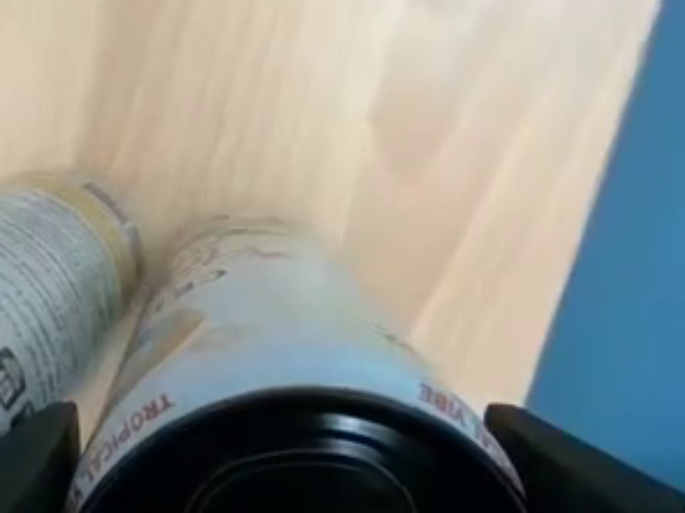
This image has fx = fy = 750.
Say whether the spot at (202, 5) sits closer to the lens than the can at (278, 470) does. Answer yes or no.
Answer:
no
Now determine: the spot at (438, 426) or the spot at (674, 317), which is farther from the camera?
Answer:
spot at (674, 317)
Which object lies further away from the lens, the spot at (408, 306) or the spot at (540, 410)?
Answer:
spot at (540, 410)
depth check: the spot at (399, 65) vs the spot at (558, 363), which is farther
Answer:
spot at (558, 363)
